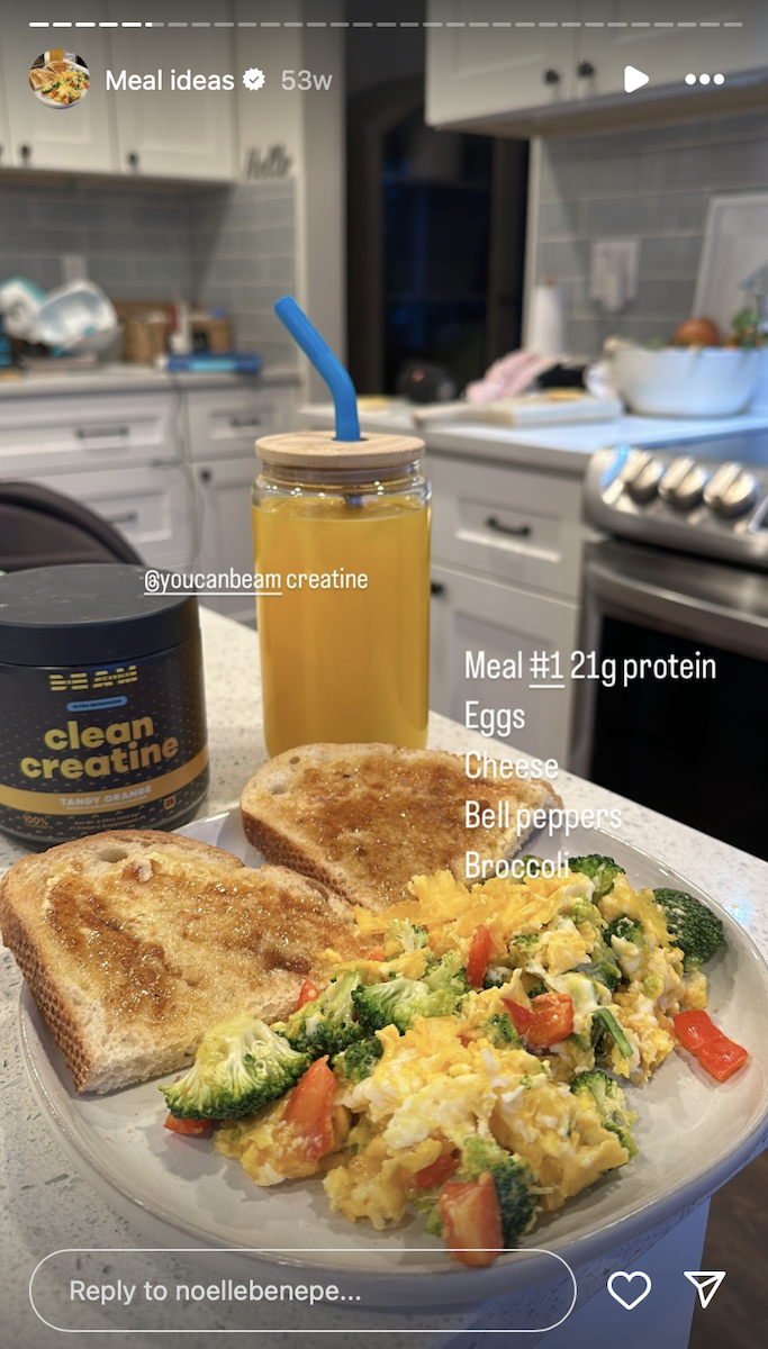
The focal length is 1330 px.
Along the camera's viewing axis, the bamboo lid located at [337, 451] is 54.4 cm out.
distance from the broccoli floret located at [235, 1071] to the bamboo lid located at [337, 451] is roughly 26.2 cm
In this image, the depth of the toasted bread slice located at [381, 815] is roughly 52.9 cm.
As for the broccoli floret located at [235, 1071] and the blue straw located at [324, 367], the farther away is the blue straw.
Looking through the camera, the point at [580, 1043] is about 38.7 cm away.
